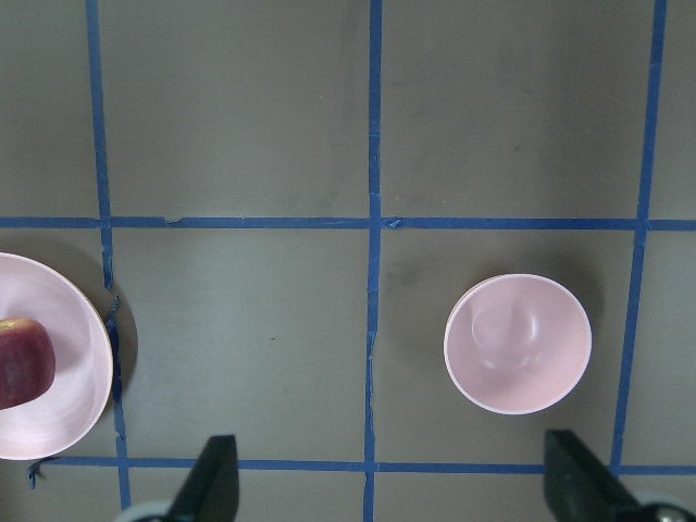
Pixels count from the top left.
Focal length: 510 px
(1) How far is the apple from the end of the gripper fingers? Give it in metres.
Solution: 0.388 metres.
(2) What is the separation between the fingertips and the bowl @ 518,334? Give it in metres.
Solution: 0.335 metres.
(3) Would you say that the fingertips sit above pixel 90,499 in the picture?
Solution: Yes.
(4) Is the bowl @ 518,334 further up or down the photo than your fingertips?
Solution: Up.
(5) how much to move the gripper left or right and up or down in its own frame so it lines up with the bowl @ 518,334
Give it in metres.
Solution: Right by 0.140 metres, then down by 0.039 metres.
